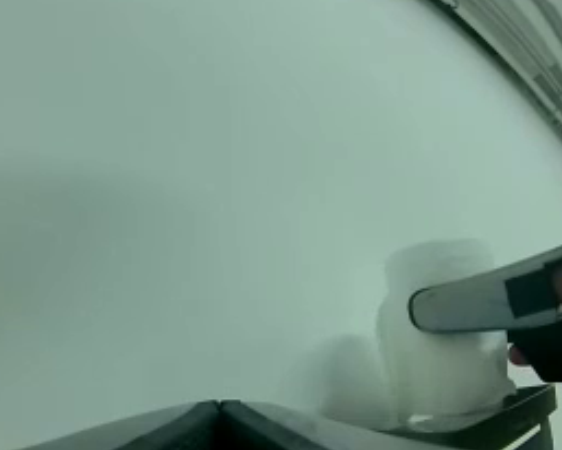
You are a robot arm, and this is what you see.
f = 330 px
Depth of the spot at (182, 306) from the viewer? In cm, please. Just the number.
19.4
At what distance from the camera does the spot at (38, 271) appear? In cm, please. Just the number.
15.5
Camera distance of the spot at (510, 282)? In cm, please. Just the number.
15.1
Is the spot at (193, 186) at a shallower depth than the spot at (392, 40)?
yes
